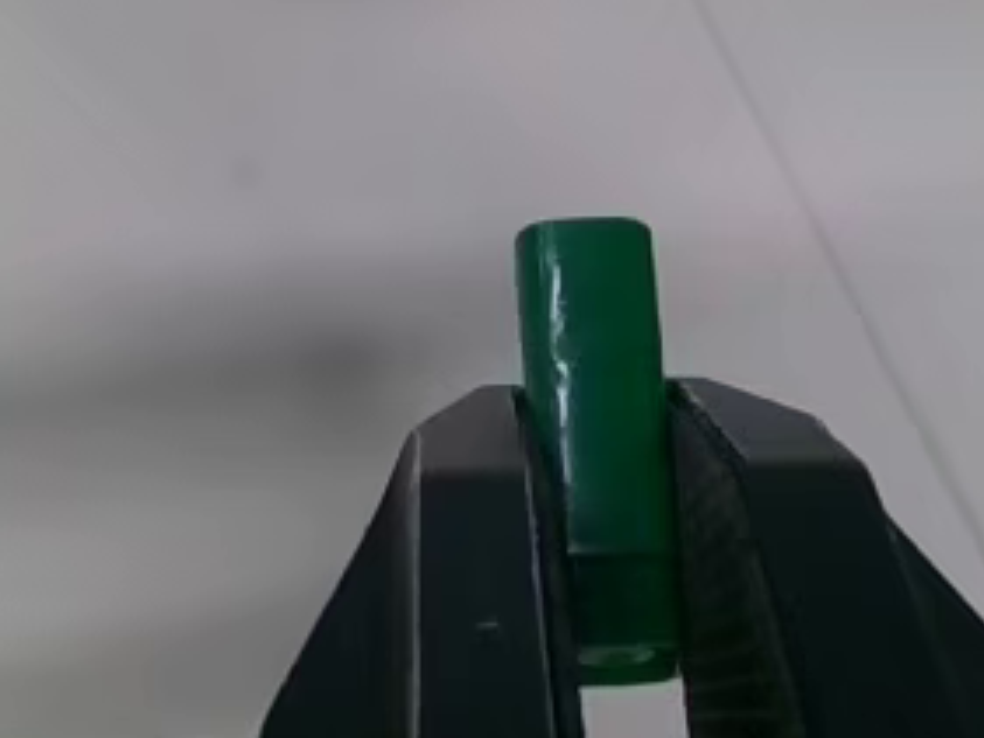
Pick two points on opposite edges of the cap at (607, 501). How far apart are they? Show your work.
Physical span ≈ 3.4 cm
Edges: (578, 218), (626, 684)
Apparent span = √((626 − 578)² + (684 − 218)²) = 468 px
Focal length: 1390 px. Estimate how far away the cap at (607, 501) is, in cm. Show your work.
Depth = focal length × physical span ÷ apparent span = 1390 × 3.4 ÷ 468 = 10.1 cm
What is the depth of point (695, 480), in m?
0.089
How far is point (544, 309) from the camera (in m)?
0.101
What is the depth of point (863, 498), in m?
0.075
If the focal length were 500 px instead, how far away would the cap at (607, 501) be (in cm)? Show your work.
Depth = focal length × physical span ÷ apparent span = 500 × 3.4 ÷ 468 = 3.6 cm
